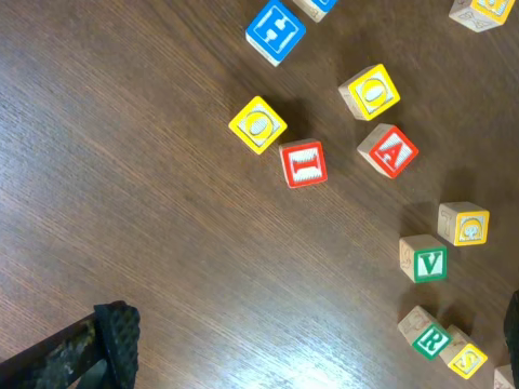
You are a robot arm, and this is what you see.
From the end effector fingertips to the yellow-faced cube at (258, 125) it is 0.178 meters.
To line the gripper up with the yellow cube at (463, 216), it needs to move 0.128 meters to the right.
The forward offset of the yellow cube at (463, 216) from the gripper's fingertips along the gripper's axis is 0.185 meters.
